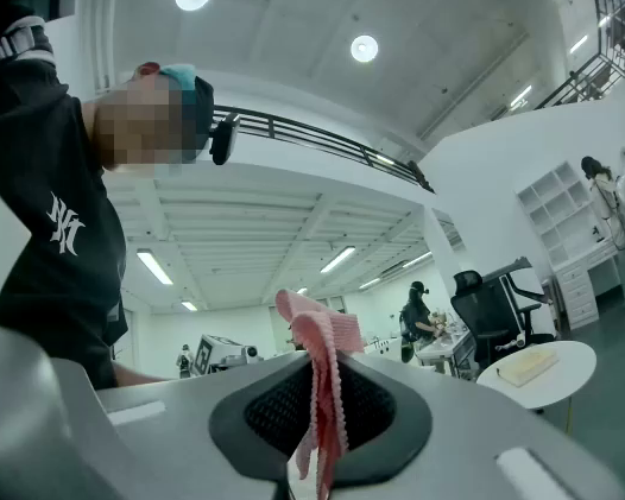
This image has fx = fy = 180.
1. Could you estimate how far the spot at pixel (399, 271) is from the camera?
I'd say 599.1 cm.
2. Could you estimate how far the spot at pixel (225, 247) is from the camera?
I'd say 279.4 cm.
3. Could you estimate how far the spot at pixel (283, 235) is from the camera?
I'd say 292.2 cm.
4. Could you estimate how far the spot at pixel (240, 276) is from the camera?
I'd say 395.8 cm.
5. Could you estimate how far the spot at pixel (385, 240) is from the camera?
I'd say 372.5 cm.
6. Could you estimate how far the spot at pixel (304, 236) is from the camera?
I'd say 277.7 cm.
